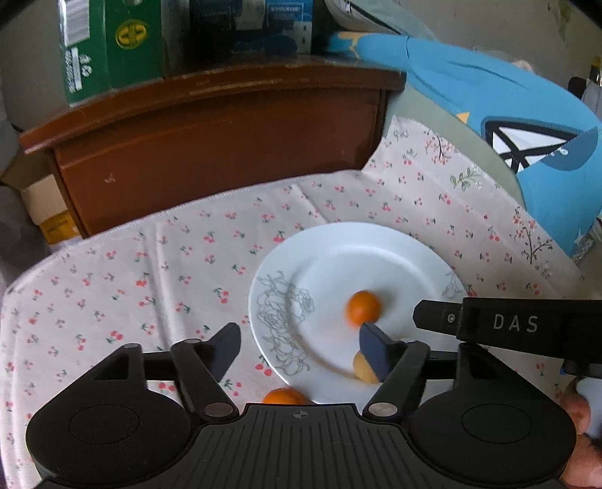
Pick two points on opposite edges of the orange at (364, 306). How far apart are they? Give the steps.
True size ≈ 3.1 cm
Edge pixels: (345, 313), (380, 302)
Apparent size = √((380 - 345)² + (313 - 302)²) = 37 px
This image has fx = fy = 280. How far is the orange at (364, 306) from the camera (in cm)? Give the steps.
Distance = focal length · true size / apparent size = 280 · 3.1 / 37 = 23.5 cm
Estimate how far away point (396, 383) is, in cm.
7.1
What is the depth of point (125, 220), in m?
0.306
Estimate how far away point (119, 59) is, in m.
0.173
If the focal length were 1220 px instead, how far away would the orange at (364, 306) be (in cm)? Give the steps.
Distance = focal length · true size / apparent size = 1220 · 3.1 / 37 = 102.2 cm
